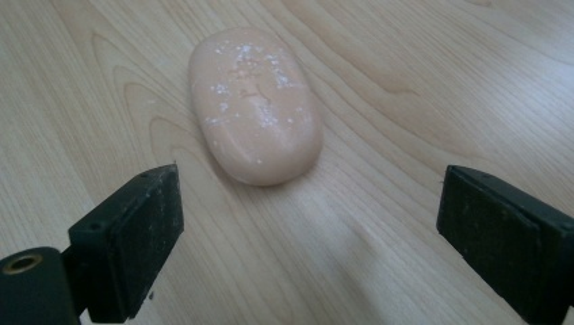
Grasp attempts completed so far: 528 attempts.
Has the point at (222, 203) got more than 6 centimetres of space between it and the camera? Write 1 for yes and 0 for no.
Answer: 1
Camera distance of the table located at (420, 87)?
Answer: roughly 17.3 centimetres
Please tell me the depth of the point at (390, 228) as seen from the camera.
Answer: roughly 14.2 centimetres
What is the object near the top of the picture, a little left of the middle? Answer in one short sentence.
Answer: It is a bar of soap.
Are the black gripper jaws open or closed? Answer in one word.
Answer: Open
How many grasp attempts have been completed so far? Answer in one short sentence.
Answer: So far, 528 grasp attempts have been completed.
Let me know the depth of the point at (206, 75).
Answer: roughly 14.4 centimetres
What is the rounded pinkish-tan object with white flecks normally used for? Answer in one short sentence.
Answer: It is normally used for washing hands or skin.
